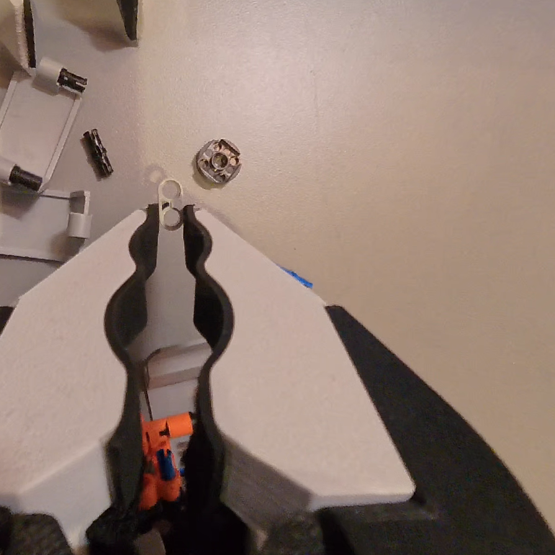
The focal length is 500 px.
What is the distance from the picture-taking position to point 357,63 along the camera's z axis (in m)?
0.20

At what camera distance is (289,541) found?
2.39 inches

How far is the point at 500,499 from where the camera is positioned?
2.82 inches

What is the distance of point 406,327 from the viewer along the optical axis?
212mm

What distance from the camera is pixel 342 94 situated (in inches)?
7.86

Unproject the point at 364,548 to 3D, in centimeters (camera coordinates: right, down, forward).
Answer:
(0.9, 3.1, 6.3)

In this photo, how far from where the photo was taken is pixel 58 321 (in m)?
0.08

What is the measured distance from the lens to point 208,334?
0.11 meters

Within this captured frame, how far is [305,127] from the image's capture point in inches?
7.66

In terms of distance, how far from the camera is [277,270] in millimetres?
107
